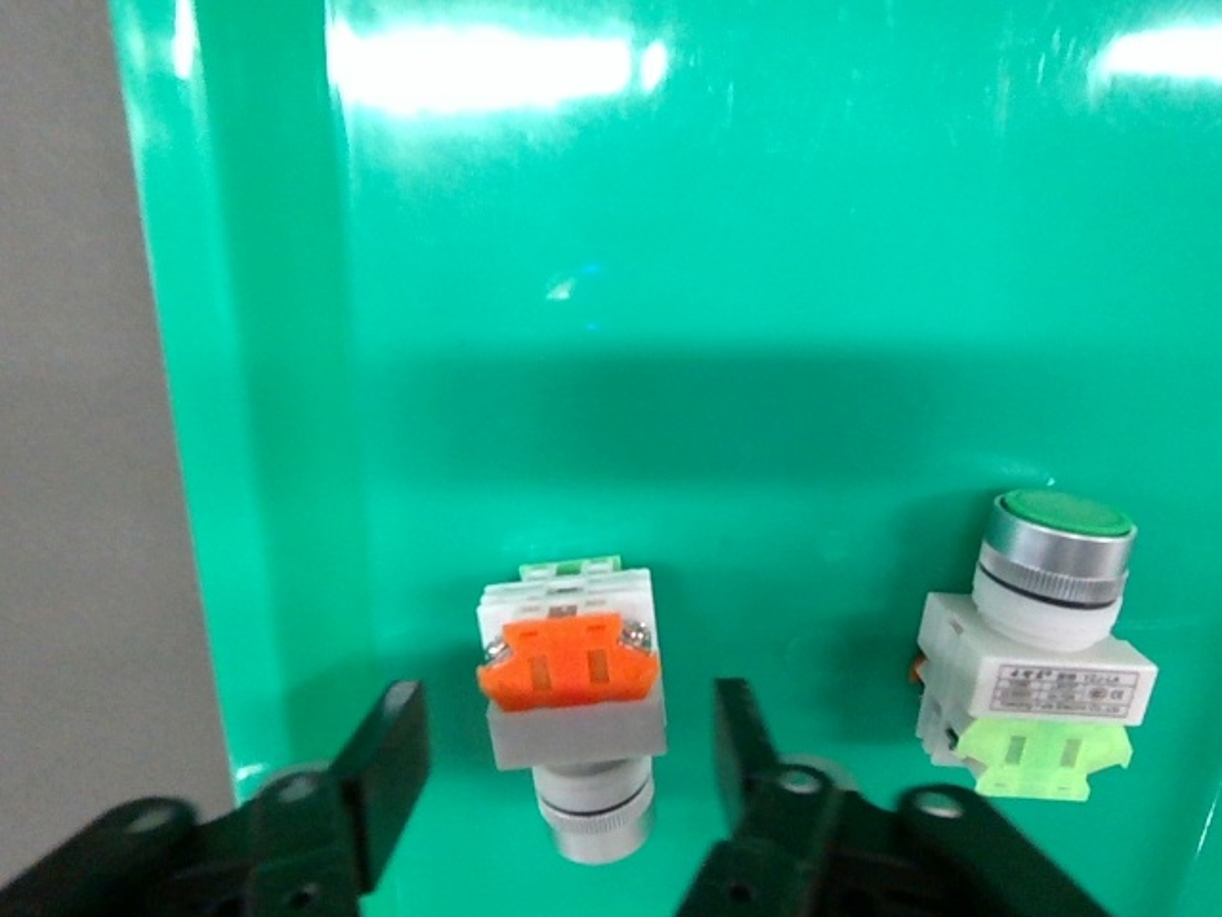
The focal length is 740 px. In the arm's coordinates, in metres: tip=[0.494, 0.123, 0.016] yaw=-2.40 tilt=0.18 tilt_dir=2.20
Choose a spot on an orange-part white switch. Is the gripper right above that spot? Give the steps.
Orange-part white switch: at (569, 698)
Spot straight below the gripper: (570, 746)
Error right in the picture ≈ 0.001 m
Error up in the picture ≈ 0.018 m
Picture right, in the arm's axes = (cos(yaw), sin(yaw)) = (cos(-2.40), sin(-2.40)) = (-0.737, -0.675)
Picture up, in the arm's axes = (-sin(yaw), cos(yaw)) = (0.675, -0.737)
Move = error right × picture right + error up × picture up = 0.001 × (-0.737, -0.675) + 0.018 × (0.675, -0.737) = (0.011, -0.014) m
Goal = tip + move = (0.494, 0.123) + (0.011, -0.014) = (0.505, 0.109) m
Length of the move = √(0.011² + (-0.014)²) = 0.018 m
Lined up (within 0.02 m)? 0.018 < 0.02, so yes
